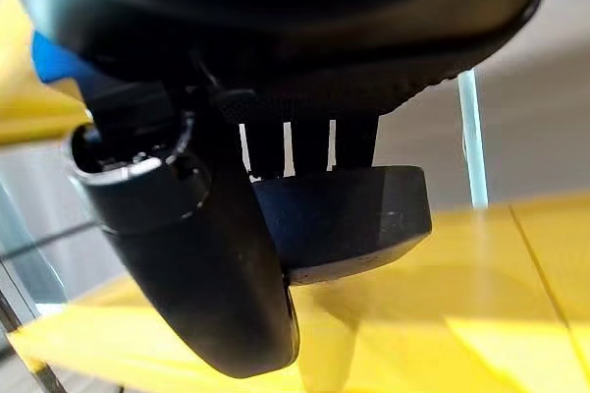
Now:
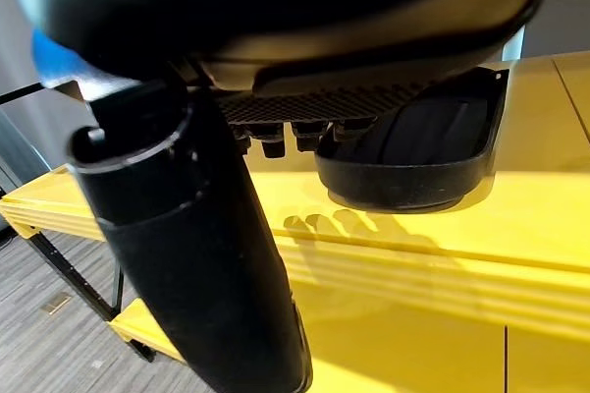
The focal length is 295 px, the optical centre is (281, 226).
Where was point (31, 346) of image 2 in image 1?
out of view
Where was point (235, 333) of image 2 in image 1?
on the gripper
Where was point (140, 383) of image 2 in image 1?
out of view
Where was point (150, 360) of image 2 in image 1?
out of view
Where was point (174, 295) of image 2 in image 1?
on the gripper
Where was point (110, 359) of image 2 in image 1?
out of view
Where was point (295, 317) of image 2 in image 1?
on the gripper
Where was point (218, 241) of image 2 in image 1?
on the gripper
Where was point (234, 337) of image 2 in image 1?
on the gripper
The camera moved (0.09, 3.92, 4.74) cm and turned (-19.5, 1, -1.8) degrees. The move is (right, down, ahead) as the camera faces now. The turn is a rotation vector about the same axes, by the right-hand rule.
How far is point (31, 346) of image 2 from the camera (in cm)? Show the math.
Same point in image 1: out of view, so can't triangulate
Depth ≈ 116.3 cm
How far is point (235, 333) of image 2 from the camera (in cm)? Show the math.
Same point in image 1: it moves with the camera, so can't triangulate
Depth ≈ 6.9 cm
